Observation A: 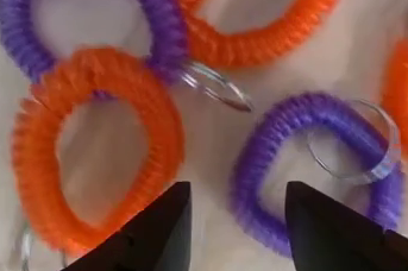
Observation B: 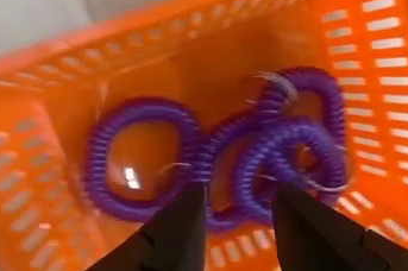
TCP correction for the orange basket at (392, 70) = right 57 mm, up 26 mm
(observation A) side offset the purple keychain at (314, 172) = right 23 mm
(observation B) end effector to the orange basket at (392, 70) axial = 44 mm
